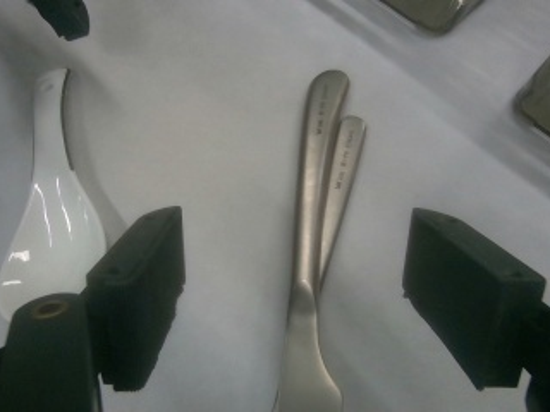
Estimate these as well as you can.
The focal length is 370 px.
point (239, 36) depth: 7.7 inches
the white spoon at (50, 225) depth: 6.0 inches
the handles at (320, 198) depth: 6.2 inches
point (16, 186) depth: 6.7 inches
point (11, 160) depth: 6.9 inches
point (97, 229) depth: 6.2 inches
